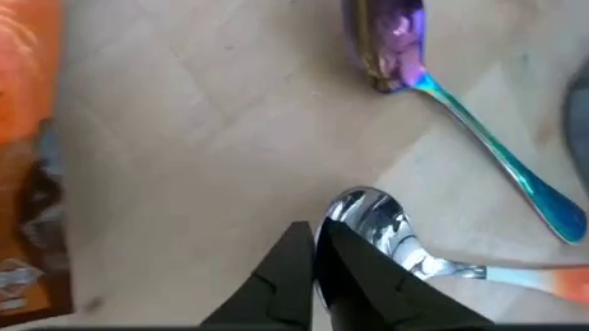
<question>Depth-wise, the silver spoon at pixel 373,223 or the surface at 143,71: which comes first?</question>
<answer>The surface at 143,71 is nearer the lens.</answer>
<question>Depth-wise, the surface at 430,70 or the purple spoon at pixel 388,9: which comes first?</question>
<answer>The purple spoon at pixel 388,9 is nearer the lens.</answer>
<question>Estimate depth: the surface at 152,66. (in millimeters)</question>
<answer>104 mm or so.</answer>
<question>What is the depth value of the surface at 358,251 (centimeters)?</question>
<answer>Depth: 8.6 cm.</answer>
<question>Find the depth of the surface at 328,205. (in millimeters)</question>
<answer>Around 134 mm.</answer>
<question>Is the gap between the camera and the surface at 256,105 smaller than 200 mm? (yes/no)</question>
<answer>yes</answer>
